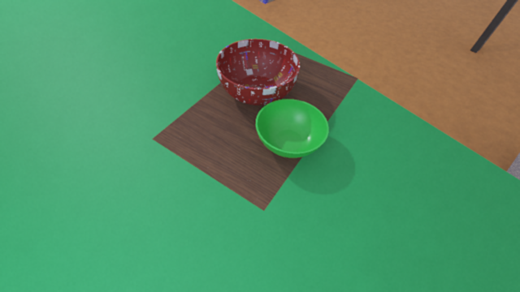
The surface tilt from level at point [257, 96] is 84°.
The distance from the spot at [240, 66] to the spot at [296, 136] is 9.5 in.
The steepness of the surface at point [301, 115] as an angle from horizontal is 57°.
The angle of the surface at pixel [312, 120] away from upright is 29°.
